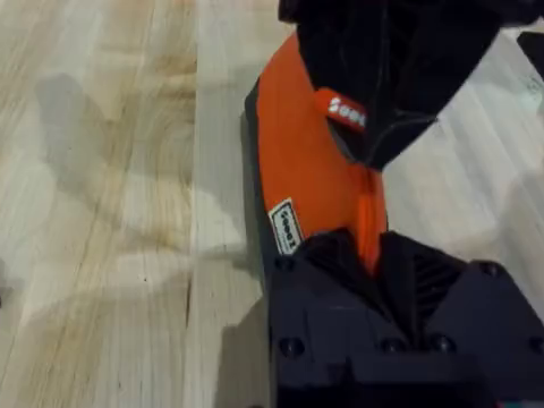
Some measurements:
Operator: Compared with point x=243, y=107, is point x=489, y=287 farther from the camera? Yes or no?
Robot: No
Operator: What's the depth of point x=81, y=297 in this frame? Use a full sentence.
Robot: The distance between the camera and point x=81, y=297 comes out to 23.7 cm.
Operator: I'd like to know which is nearer the camera: point x=19, y=329 or point x=36, y=109. Use a full sentence.
Robot: Between point x=36, y=109 and point x=19, y=329, the nearer to the camera turns out to be point x=19, y=329.
Operator: Need depth of point x=372, y=200 from the camera. Use a full sentence.
Robot: Relative to the camera, point x=372, y=200 sits at a depth of 18.7 cm.
Operator: Compute the norm of the vector from point x=243, y=107 to point x=372, y=200. Use a full sentence.
Robot: Measured in 3D, the distance from point x=243, y=107 to point x=372, y=200 is 20.1 cm.
